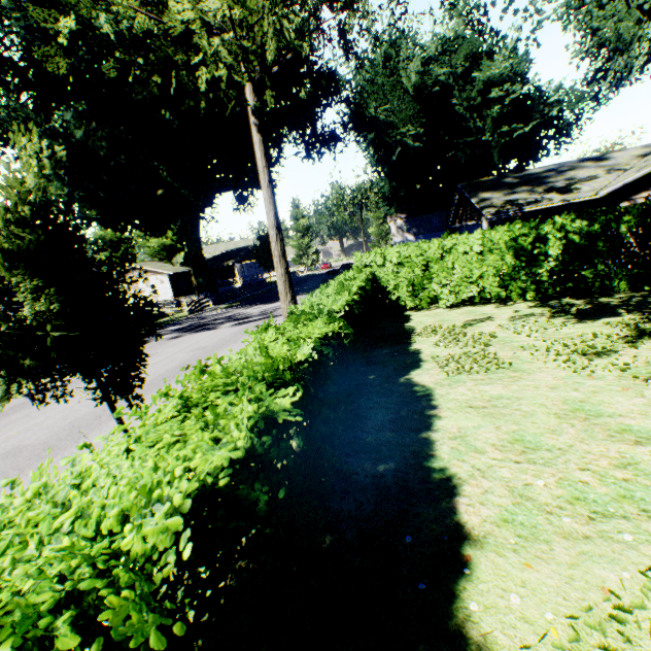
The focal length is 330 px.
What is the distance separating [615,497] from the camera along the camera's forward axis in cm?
367

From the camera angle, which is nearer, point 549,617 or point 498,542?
point 549,617

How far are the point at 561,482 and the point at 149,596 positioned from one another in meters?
4.57

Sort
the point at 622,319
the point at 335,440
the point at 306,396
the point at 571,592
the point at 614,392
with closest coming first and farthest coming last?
the point at 571,592
the point at 306,396
the point at 335,440
the point at 614,392
the point at 622,319

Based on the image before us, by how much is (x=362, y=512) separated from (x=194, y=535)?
282 cm

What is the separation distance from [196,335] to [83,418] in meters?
10.2

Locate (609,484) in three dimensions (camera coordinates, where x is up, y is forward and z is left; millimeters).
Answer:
(-1866, 3849, -3328)

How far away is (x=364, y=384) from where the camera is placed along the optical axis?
7950 millimetres

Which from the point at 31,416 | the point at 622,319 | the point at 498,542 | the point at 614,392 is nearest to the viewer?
the point at 498,542

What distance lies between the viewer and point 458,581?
10.2 feet

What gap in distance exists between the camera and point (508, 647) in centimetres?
255

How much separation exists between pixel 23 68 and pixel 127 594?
103 feet

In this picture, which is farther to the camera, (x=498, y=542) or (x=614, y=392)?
(x=614, y=392)

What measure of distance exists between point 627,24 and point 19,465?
3168 cm

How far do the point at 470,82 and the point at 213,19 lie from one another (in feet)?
109

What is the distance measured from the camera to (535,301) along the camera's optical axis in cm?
1277

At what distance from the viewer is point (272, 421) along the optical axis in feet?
9.28

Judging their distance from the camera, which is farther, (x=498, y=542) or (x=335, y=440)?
(x=335, y=440)

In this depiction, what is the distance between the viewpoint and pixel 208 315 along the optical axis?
89.8 ft

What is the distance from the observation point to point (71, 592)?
4.96ft

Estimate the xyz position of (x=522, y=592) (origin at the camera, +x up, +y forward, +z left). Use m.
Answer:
(-2.36, 2.90, -1.74)

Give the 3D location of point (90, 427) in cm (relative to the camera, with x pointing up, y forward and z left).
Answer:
(-262, 842, 601)

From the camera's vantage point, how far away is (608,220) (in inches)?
430
